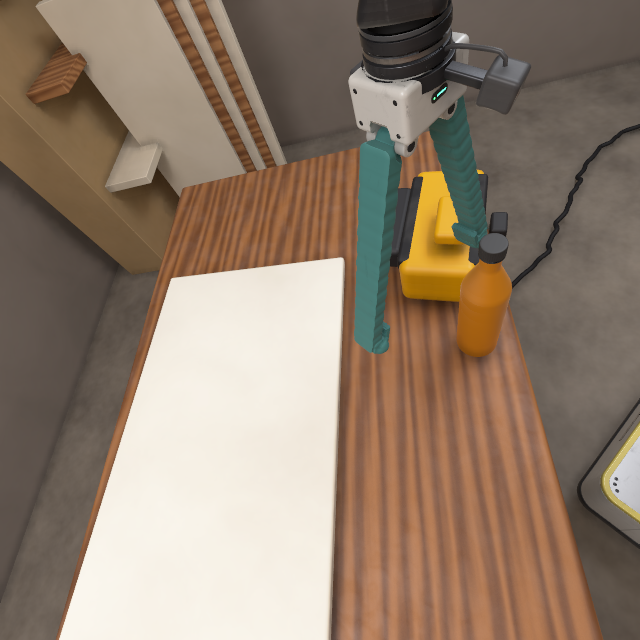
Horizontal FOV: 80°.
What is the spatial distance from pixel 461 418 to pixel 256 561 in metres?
0.408

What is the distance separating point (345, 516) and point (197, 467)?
287mm

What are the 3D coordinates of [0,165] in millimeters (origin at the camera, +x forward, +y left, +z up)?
(1741, 1468, 710)

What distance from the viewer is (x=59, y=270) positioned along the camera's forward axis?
197.1cm

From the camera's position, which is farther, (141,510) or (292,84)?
(292,84)

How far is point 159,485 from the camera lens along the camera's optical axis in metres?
0.710

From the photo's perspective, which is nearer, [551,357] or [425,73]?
[425,73]

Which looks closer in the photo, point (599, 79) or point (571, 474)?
point (571, 474)

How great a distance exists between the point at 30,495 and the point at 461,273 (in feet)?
6.702

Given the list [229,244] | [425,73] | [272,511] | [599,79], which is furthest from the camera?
[599,79]

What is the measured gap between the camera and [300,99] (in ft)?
7.432

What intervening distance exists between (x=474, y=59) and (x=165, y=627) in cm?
263.7

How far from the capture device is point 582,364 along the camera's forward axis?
1.387 metres

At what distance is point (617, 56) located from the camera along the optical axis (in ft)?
6.704

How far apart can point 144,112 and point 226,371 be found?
1.559 meters

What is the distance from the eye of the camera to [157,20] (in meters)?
1.438

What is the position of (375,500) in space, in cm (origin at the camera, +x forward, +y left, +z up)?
(62.3, -9.1, -29.7)

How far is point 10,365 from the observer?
5.499 feet

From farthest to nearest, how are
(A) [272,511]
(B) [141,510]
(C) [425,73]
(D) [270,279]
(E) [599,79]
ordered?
(E) [599,79]
(D) [270,279]
(B) [141,510]
(A) [272,511]
(C) [425,73]

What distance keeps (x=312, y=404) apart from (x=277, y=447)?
3.89 inches

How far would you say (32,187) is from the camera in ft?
5.678

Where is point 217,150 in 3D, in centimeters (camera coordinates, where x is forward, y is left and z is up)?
(191.7, 51.9, 85.8)

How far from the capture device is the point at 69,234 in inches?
81.00
